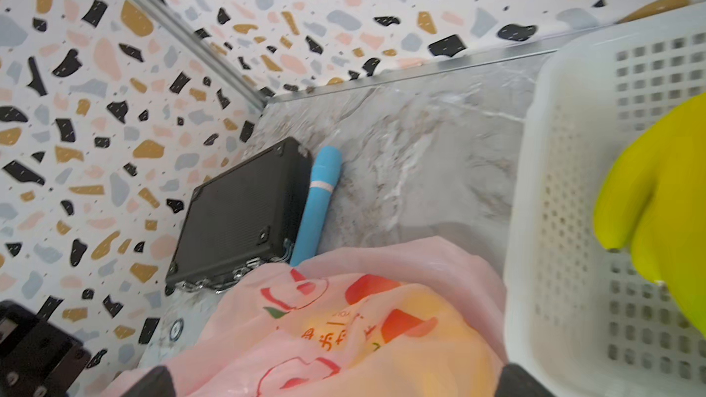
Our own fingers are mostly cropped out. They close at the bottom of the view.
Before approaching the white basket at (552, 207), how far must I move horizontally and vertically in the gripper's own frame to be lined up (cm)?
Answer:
right by 15.8, down by 3.0
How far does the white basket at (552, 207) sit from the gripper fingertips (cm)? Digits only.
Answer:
22.3
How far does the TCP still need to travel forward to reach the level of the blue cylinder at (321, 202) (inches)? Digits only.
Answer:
14.9
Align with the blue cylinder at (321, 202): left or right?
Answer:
left
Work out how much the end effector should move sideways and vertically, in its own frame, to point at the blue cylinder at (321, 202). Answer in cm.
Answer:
left by 2.8, down by 14.6
